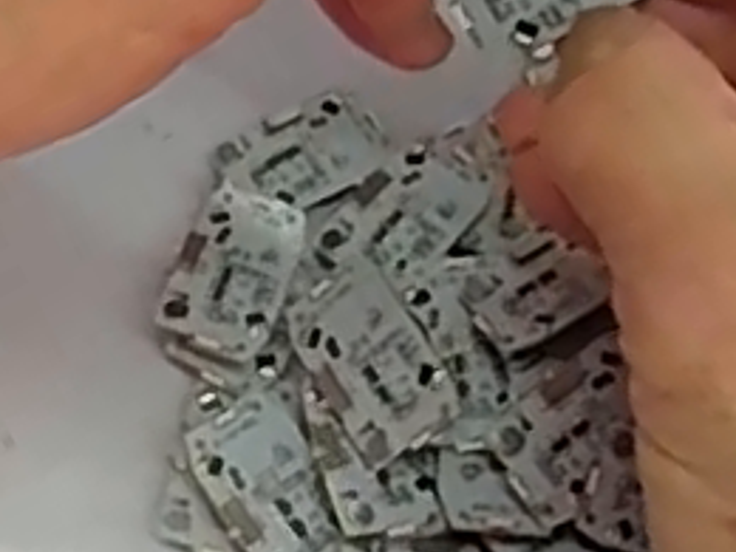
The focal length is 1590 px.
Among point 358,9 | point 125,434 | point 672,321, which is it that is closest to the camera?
point 672,321

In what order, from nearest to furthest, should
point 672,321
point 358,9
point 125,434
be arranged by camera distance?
point 672,321 < point 358,9 < point 125,434

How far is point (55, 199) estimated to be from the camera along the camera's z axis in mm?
259

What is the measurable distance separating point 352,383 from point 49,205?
0.203ft

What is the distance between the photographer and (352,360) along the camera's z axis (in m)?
0.236

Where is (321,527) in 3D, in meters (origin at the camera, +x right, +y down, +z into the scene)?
(-0.007, 0.037, 0.235)

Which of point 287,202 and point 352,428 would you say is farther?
point 287,202

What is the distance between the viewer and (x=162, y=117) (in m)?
0.267

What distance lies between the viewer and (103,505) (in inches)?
9.47

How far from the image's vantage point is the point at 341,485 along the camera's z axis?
0.763 feet

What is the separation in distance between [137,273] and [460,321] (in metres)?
0.055

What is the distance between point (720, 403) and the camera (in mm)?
162

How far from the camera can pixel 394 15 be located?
0.728 feet

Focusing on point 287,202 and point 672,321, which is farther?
point 287,202

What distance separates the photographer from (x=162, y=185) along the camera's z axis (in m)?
0.263

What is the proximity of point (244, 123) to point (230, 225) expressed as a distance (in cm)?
2.3

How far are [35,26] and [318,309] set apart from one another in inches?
3.31

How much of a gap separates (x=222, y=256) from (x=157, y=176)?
0.89 inches

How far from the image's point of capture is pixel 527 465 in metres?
0.228

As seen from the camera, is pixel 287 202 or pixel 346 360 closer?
pixel 346 360

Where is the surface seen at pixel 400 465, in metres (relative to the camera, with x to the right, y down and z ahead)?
(0.005, 0.028, 0.236)

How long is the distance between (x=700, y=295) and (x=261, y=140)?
118mm

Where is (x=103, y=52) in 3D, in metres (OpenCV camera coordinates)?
(-0.029, -0.024, 0.172)
